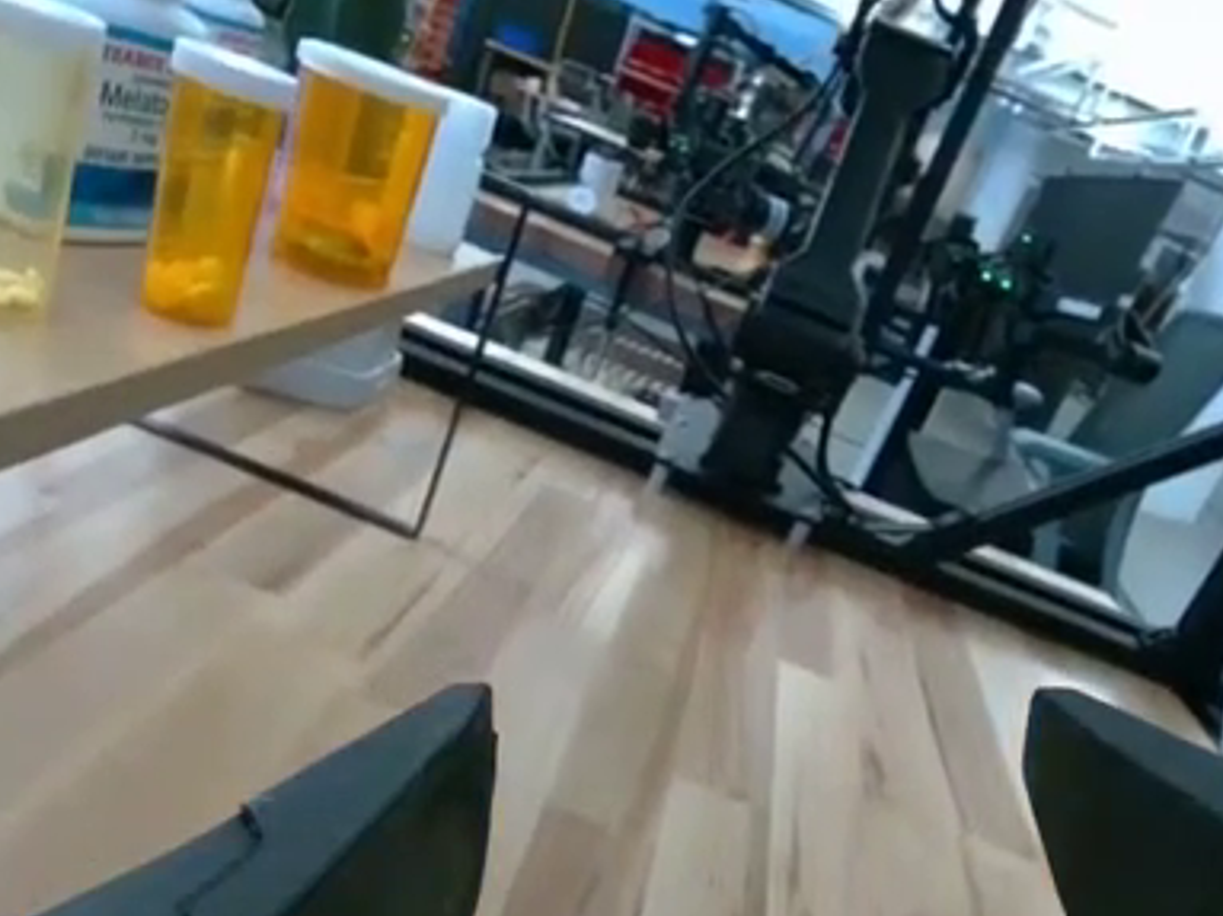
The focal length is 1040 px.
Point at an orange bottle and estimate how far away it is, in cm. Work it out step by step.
Pixel: (225, 183)
Edge pixels: (196, 323), (236, 54)
Size in pixels = √((236 - 196)² + (323 - 54)²) = 272 px
True size ≈ 6.2 cm
Distance = focal length · true size / size in pixels = 1040 · 6.2 / 272 = 23.7 cm
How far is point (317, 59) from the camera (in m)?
0.301
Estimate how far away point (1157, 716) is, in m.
0.712
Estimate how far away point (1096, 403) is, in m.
2.138
